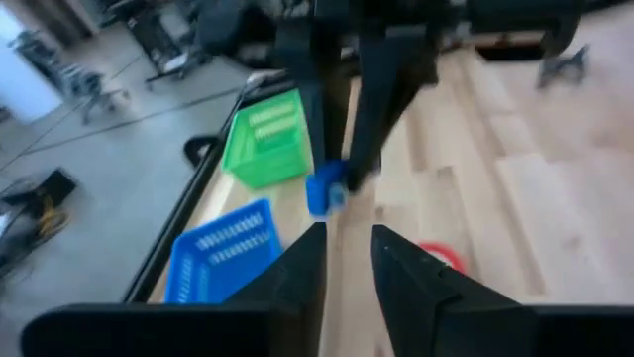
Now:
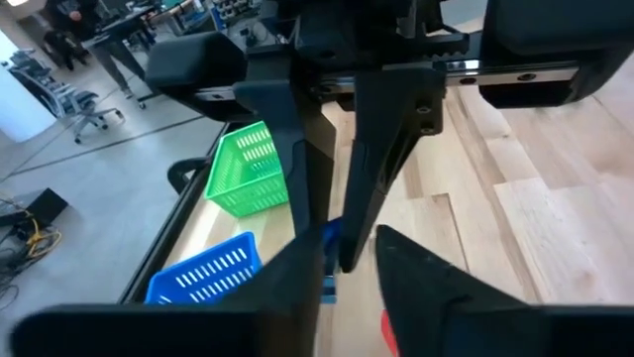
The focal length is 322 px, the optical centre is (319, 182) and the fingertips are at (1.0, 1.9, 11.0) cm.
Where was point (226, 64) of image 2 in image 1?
[260, 29]
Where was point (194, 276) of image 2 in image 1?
[216, 237]
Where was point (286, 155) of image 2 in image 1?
[308, 106]
